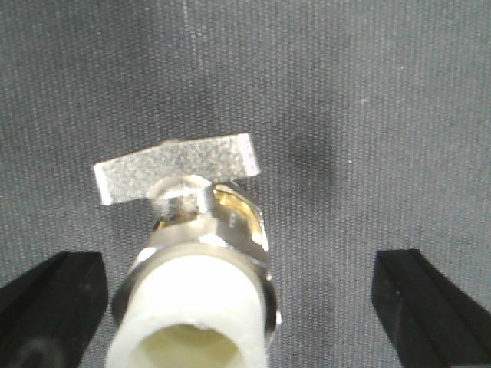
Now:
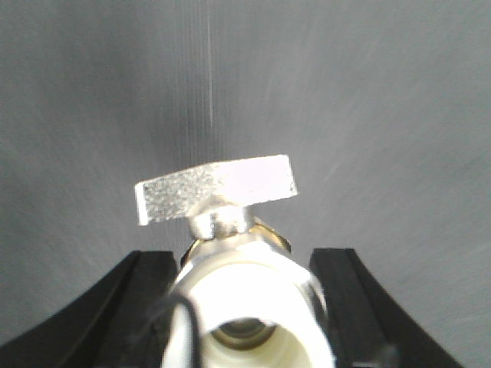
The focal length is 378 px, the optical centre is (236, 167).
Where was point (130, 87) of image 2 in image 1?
out of view
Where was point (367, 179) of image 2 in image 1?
[408, 110]
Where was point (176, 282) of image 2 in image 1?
on the gripper
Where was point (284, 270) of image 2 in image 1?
moved
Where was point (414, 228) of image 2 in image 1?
[472, 181]
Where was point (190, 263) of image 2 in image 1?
on the gripper
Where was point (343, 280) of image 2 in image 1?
on the gripper
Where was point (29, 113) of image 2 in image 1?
out of view
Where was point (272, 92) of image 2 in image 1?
out of view
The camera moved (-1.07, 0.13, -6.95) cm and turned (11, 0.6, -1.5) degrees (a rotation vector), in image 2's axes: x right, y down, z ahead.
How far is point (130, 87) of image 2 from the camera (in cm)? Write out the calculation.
Match in image 1: out of view, so can't triangulate
Depth by eye ≈ 22.2 cm
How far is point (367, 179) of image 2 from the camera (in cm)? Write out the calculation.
Match in image 1: (408, 110)
Lens distortion: small
With the camera's turn undone = (408, 110) rotated by (-11, -0.6, 1.5) degrees = (402, 187)
Disparity in x = 402 - 367 = 35 px
Pixels from centre = 402 - 236 = 166 px
Depth = (focal length × move right - pixels from centre × move ahead) / disparity = (378 × (-1.07) - 166 × (-6.95)) / 35 = (-404.46 - (-1153.7)) / 35 = 749.24 / 35 = 21.4 cm
